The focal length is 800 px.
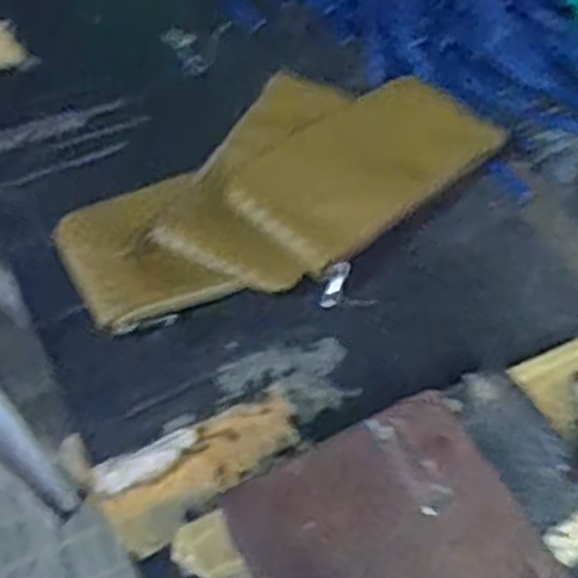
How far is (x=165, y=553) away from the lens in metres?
0.479

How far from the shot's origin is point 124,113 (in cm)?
70.8

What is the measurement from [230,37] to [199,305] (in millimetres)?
293

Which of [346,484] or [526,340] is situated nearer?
[346,484]

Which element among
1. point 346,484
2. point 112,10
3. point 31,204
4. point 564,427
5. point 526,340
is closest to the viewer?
point 346,484

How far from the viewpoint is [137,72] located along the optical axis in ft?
2.381

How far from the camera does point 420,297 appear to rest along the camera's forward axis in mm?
565

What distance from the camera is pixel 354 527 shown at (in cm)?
40.4

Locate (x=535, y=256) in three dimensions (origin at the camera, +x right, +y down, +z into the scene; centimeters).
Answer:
(18.3, -2.4, 57.8)

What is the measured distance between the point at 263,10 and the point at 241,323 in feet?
1.113

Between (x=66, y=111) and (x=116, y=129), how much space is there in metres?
0.043

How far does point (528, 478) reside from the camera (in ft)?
1.377

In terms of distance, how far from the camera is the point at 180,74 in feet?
2.396

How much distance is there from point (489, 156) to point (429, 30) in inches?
5.16

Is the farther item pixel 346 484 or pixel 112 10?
pixel 112 10

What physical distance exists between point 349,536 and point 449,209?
291 millimetres

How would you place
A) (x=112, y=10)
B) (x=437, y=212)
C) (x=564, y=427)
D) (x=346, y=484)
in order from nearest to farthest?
(x=346, y=484)
(x=564, y=427)
(x=437, y=212)
(x=112, y=10)

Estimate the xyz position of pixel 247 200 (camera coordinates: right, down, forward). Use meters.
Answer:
(-0.028, -0.061, 0.580)

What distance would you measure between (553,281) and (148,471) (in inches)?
12.17

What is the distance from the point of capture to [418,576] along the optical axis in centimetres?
38.3

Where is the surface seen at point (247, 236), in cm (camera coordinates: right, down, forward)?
(-2.8, -3.6, 57.7)

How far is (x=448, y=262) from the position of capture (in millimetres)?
580

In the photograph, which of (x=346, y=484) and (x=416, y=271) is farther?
(x=416, y=271)
